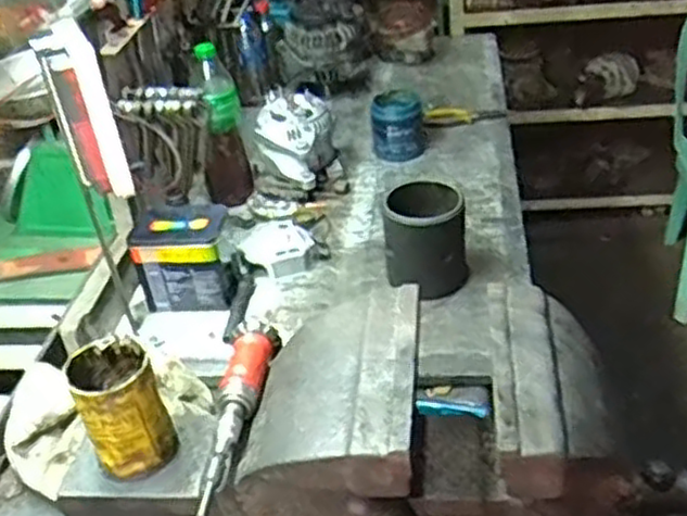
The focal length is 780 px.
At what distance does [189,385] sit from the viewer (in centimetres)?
101.8

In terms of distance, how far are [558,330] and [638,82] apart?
6.832 ft

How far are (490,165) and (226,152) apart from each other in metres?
0.46

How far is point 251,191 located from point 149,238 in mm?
288

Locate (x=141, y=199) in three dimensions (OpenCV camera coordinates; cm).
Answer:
(-29.9, -8.7, 116.9)

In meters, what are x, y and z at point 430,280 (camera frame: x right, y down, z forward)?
(0.121, 0.032, 1.088)

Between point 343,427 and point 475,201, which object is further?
point 475,201

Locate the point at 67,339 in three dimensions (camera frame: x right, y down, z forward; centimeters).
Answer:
(-35.1, 10.4, 100.9)

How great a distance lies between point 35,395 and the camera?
0.98 meters

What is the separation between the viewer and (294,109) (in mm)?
1321

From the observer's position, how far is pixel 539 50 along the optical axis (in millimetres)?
2526

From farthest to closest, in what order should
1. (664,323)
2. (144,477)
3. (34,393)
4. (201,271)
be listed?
(664,323) > (201,271) > (34,393) > (144,477)

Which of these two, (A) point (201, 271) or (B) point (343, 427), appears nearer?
(B) point (343, 427)

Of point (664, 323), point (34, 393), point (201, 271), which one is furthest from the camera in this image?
point (664, 323)

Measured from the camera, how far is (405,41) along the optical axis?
68.34 inches

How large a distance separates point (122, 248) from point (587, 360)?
2.169 feet

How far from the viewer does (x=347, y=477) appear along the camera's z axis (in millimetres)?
607

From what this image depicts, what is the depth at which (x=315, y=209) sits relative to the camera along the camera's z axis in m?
1.30

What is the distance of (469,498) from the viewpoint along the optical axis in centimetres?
67.6

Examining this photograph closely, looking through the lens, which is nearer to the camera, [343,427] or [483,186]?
[343,427]

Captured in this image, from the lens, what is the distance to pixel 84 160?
0.92 m

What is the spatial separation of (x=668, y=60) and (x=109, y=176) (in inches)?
79.74

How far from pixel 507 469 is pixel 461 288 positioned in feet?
1.87
